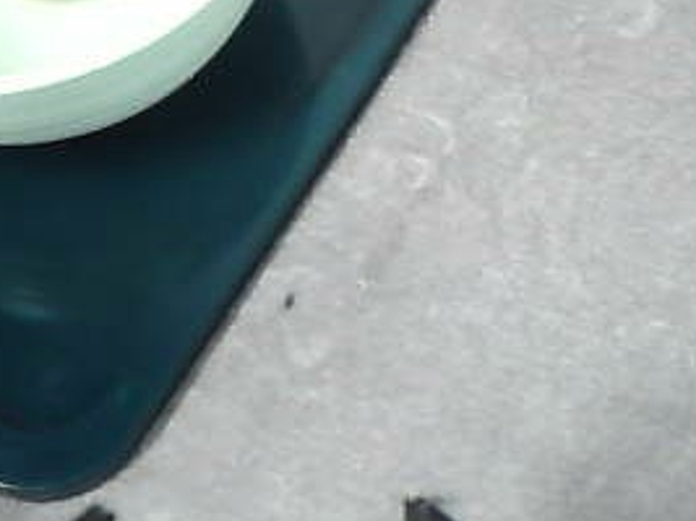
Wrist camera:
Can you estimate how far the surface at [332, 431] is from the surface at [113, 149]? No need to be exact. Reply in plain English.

The segment joining the surface at [113, 149] and the surface at [332, 431] has a length of 9 cm.

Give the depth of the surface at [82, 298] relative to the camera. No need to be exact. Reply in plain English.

By my estimate, the surface at [82, 298] is 27 cm from the camera.

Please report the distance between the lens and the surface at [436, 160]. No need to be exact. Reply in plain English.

In camera coordinates, the surface at [436, 160] has a depth of 29 cm.

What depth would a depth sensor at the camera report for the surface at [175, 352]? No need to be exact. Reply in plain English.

From the lens, the surface at [175, 352] is about 26 cm away.

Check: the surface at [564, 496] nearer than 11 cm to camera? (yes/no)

no

